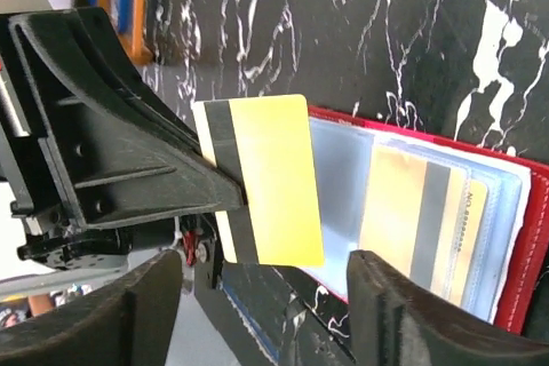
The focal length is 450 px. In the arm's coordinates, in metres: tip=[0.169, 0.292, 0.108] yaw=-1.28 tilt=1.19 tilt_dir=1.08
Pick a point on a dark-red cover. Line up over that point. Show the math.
Dark-red cover: at (547, 180)
Going straight down, the gripper lands at: (430, 232)
Gap right in the image ≈ 0.044 m
Gap up in the image ≈ 0.026 m
Image right, in the arm's axes = (cos(yaw), sin(yaw)) = (cos(-1.28), sin(-1.28)) = (0.287, -0.958)
Image up, in the arm's axes = (-sin(yaw), cos(yaw)) = (0.958, 0.287)
Move = gap right · image right + gap up · image up = 0.044 · (0.287, -0.958) + 0.026 · (0.958, 0.287) = (0.038, -0.035) m
Target = tip + move = (0.169, 0.292) + (0.038, -0.035) = (0.207, 0.257) m
Distance to move = √(0.038² + (-0.035)²) = 0.052 m
Lined up already (within 0.02 m)? 0.052 ≥ 0.02, so no
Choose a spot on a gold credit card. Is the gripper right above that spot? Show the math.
Gold credit card: at (415, 195)
Going straight down, the gripper lands at: (430, 232)
Gap right in the image ≈ -0.009 m
Gap up in the image ≈ 0.015 m
Image right, in the arm's axes = (cos(yaw), sin(yaw)) = (cos(-1.28), sin(-1.28)) = (0.287, -0.958)
Image up, in the arm's axes = (-sin(yaw), cos(yaw)) = (0.958, 0.287)
Move = gap right · image right + gap up · image up = -0.009 · (0.287, -0.958) + 0.015 · (0.958, 0.287) = (0.012, 0.013) m
Target = tip + move = (0.169, 0.292) + (0.012, 0.013) = (0.181, 0.305) m
Distance to move = √(0.012² + 0.013²) = 0.018 m
Lined up (within 0.02 m)? 0.018 < 0.02, so yes
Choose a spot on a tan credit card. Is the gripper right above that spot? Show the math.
Tan credit card: at (255, 140)
Going straight down, the gripper lands at: (430, 232)
Gap right in the image ≈ -0.052 m
Gap up in the image ≈ 0.038 m
Image right, in the arm's axes = (cos(yaw), sin(yaw)) = (cos(-1.28), sin(-1.28)) = (0.287, -0.958)
Image up, in the arm's axes = (-sin(yaw), cos(yaw)) = (0.958, 0.287)
Move = gap right · image right + gap up · image up = -0.052 · (0.287, -0.958) + 0.038 · (0.958, 0.287) = (0.021, 0.061) m
Target = tip + move = (0.169, 0.292) + (0.021, 0.061) = (0.190, 0.353) m
Distance to move = √(0.021² + 0.061²) = 0.065 m
Lined up (within 0.02 m)? 0.065 ≥ 0.02, so no
